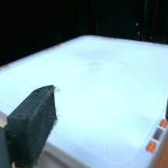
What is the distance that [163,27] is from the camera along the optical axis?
154.0 cm

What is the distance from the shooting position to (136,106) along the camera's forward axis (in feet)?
0.50

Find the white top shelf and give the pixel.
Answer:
[99, 88]

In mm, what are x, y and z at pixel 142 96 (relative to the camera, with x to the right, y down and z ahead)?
(58, 12, 165)

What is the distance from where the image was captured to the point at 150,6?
180.5 centimetres

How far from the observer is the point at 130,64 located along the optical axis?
236 mm

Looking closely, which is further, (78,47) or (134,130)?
(78,47)

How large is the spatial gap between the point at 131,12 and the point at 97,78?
63.79 inches

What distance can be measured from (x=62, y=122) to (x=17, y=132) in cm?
7.7

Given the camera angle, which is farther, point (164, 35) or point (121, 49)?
point (164, 35)

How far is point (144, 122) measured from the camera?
0.435 feet

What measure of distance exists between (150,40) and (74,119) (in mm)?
2045

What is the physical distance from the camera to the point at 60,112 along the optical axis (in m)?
0.16

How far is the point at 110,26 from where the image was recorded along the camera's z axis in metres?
1.60

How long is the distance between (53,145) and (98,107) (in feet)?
0.18

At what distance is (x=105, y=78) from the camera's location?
20.8 centimetres

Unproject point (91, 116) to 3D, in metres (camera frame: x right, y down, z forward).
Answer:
(0.007, 0.028, 0.147)

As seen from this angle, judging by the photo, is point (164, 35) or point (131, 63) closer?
point (131, 63)
